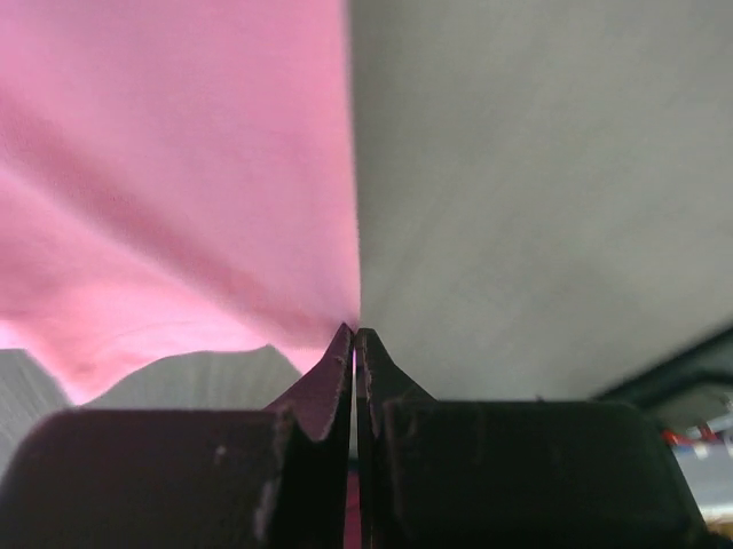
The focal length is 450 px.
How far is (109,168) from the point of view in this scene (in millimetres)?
120

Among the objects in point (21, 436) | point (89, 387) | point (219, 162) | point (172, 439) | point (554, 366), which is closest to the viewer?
point (172, 439)

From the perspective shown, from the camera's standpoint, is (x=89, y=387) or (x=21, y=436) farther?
(x=21, y=436)

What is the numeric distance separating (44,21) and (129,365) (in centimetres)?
15.1

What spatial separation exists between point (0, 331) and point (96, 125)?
11.5 cm

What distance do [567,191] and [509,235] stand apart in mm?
24

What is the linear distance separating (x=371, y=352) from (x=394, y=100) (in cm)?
6.4

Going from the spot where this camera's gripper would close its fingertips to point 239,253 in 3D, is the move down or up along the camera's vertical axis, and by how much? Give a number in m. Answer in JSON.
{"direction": "up", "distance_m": 0.026}

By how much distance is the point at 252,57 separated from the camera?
0.100m

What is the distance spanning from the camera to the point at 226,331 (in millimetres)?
188

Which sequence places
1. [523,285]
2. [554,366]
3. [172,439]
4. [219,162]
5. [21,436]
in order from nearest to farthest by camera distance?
[172,439]
[219,162]
[523,285]
[554,366]
[21,436]

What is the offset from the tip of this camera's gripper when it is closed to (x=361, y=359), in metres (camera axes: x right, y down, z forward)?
(0.002, 0.002, -0.039)

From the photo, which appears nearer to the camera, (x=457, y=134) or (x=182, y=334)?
(x=457, y=134)

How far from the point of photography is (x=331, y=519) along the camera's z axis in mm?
65

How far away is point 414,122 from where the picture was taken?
119 mm

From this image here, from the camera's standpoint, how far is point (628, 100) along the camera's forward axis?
0.384ft

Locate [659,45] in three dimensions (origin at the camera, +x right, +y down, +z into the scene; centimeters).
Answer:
(6.9, -5.5, 10.6)

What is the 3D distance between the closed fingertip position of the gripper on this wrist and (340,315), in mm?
38

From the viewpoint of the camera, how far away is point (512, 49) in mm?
104

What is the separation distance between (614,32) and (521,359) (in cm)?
17.2

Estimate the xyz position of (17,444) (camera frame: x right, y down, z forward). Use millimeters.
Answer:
(-229, 110, 291)

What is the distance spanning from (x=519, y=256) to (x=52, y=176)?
15.1cm

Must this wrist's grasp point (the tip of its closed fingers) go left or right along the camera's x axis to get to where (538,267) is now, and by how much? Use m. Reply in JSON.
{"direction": "right", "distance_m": 0.070}

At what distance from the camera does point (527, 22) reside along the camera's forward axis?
0.100m

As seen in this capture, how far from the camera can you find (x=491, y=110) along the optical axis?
0.117 meters

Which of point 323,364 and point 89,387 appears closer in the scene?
point 323,364

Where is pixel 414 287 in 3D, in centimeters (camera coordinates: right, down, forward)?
(1.8, 0.4, 17.9)
